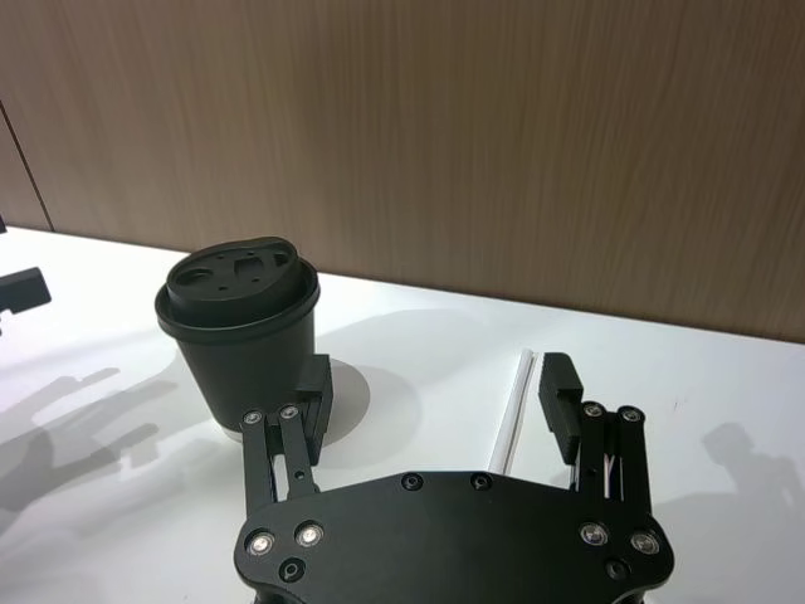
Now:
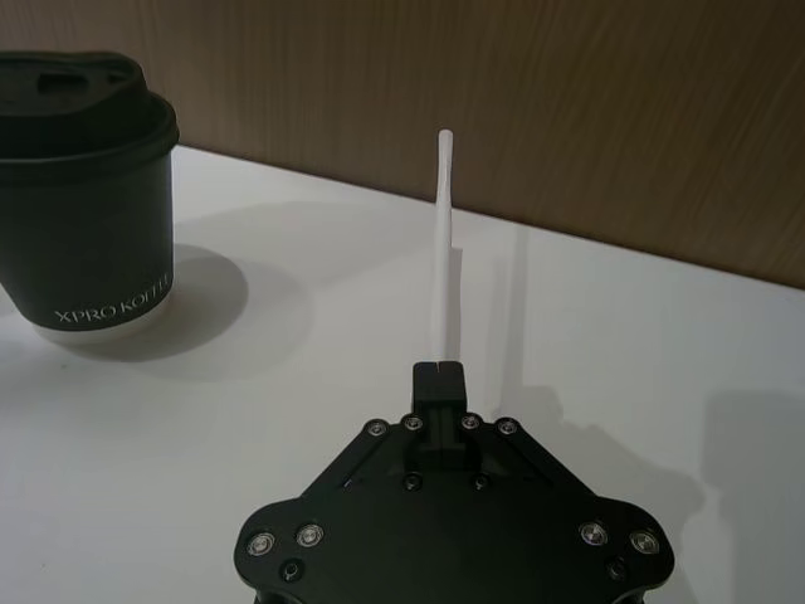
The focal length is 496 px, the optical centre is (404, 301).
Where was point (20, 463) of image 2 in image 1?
[226, 534]
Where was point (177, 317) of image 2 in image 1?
hidden
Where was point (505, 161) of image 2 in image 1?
[576, 262]
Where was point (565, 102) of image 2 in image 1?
[623, 211]
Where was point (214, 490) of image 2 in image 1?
hidden
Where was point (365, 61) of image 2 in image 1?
[449, 195]
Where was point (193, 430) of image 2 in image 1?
hidden
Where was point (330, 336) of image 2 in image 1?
[437, 428]
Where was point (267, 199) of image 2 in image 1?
[378, 311]
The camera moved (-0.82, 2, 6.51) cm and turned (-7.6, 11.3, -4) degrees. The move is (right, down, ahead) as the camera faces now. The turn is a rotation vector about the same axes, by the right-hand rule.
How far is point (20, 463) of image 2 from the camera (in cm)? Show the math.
In image 1: (226, 534)
Lens distortion: small
Corrected for the turn = (226, 534) rotated by (7.6, -11.3, 4) degrees = (104, 459)
Disparity in x = 104 - 20 = 84 px
Pixels from centre = 104 - 404 = -300 px
Depth = (focal length * move right - pixels from centre * move ahead) / disparity = (496 * (-0.82) - (-300) * 6.51) / 84 = (-406.72 - (-1953)) / 84 = 1546.28 / 84 = 18.4 cm
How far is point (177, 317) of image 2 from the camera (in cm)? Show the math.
In image 1: hidden, so can't triangulate
Depth by eye: about 24.8 cm
